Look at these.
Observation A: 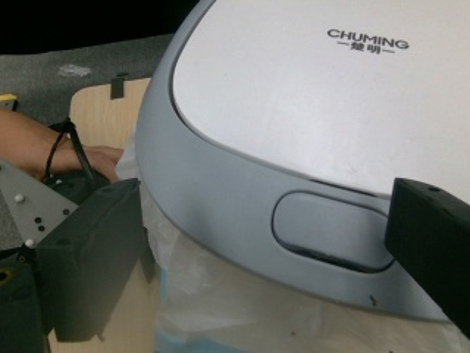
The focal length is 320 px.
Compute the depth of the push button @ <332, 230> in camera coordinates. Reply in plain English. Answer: The depth is 0.104 m.
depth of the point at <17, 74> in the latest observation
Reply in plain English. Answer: About 1.502 m.
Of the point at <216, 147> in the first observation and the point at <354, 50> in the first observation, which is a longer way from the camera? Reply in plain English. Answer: I'd go with the point at <354, 50> in the first observation.
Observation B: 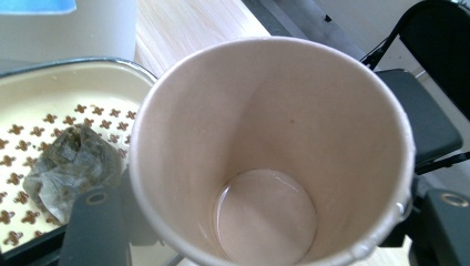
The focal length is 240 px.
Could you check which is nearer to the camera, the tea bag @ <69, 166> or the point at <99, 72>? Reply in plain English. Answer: Should be the tea bag @ <69, 166>.
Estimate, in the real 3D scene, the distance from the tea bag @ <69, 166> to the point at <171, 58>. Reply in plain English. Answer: 0.252 m or so.
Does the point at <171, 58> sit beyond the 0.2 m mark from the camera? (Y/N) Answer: Y
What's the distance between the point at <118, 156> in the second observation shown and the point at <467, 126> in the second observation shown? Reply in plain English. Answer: Around 1.413 m.
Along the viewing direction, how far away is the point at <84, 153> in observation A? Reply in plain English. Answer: Maybe 0.272 m.
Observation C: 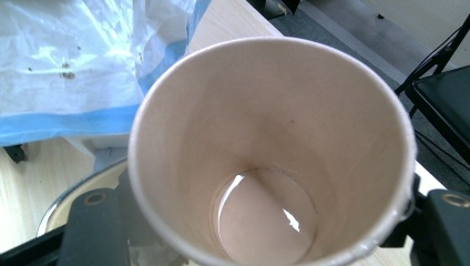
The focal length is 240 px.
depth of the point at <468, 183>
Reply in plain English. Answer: Roughly 1.135 m from the viewpoint.
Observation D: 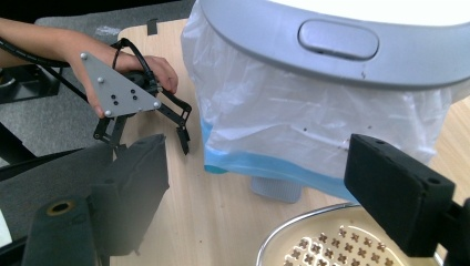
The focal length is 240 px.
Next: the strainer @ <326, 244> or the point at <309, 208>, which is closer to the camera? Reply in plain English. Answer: Should be the strainer @ <326, 244>.
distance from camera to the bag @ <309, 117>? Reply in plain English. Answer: Roughly 0.150 m.
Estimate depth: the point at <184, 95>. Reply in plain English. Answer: That's 0.420 m.
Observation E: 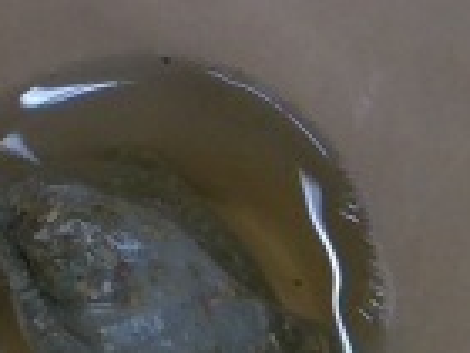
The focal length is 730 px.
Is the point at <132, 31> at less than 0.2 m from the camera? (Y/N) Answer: Y
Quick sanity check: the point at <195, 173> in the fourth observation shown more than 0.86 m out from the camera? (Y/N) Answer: N
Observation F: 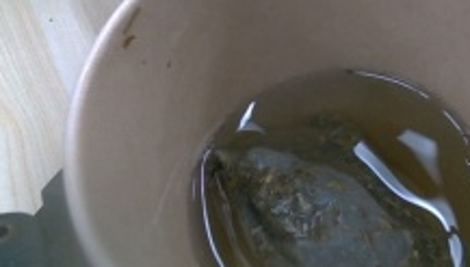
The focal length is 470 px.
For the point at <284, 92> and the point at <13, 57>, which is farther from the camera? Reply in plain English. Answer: The point at <13, 57>.
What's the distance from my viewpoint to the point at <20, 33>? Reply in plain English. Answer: It's 0.208 m away.
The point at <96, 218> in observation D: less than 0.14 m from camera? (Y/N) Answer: Y
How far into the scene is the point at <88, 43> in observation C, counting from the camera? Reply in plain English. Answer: That's 0.136 m.
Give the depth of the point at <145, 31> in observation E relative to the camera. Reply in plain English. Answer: 0.119 m from the camera.
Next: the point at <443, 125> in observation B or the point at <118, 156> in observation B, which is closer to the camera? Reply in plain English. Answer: The point at <118, 156> in observation B is in front.
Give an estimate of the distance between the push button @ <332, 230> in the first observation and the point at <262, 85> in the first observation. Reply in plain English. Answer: ~0.068 m
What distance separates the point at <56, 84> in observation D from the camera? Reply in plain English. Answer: 1.283 m from the camera.
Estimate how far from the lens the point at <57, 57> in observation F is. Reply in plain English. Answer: The point at <57, 57> in observation F sits about 0.195 m away.
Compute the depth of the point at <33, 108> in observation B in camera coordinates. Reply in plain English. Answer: About 0.155 m from the camera.
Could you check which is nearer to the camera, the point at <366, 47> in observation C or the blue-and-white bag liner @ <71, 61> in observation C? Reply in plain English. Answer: The blue-and-white bag liner @ <71, 61> in observation C is the nearer one.
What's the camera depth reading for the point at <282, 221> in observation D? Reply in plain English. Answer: I'd estimate 0.319 m.
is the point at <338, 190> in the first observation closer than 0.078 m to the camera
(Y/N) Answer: N
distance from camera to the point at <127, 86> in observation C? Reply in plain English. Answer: Estimated at 0.144 m.
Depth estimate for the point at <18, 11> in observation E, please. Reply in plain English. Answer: About 0.108 m from the camera.
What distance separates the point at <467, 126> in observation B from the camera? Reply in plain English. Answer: About 1.049 m.
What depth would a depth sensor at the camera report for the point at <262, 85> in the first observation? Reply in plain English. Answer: I'd estimate 0.136 m.
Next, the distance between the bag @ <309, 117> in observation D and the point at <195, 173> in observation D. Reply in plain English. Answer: Straight line: 0.238 m.
